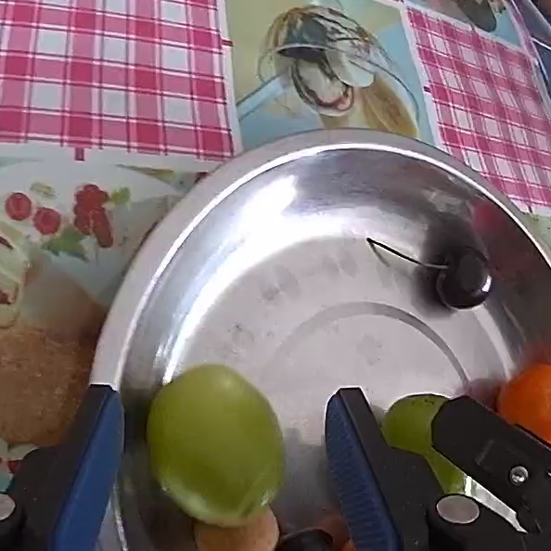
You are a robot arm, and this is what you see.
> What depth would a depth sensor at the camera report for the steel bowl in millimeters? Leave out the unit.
220
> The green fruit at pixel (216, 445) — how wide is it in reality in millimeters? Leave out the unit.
37
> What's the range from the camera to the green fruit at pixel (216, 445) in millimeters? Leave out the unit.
139
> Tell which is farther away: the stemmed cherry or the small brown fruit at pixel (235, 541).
stemmed cherry
